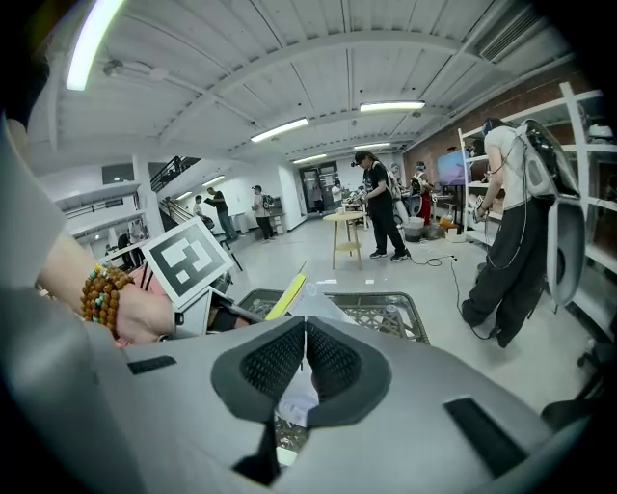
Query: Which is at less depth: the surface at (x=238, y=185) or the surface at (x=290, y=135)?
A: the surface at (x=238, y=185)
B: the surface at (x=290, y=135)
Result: B
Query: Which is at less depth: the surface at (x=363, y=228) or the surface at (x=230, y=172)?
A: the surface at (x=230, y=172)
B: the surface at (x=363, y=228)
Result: B
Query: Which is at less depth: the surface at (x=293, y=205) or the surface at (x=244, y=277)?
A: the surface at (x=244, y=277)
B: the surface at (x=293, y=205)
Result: A
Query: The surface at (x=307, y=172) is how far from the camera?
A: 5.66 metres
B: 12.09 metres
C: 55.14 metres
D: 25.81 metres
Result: A
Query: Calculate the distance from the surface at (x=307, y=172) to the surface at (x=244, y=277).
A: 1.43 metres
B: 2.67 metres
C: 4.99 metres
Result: C
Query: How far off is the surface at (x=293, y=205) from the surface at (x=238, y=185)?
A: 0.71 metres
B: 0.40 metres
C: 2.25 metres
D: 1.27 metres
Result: C
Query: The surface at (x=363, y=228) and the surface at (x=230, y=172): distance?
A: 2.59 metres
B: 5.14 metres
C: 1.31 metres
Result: B
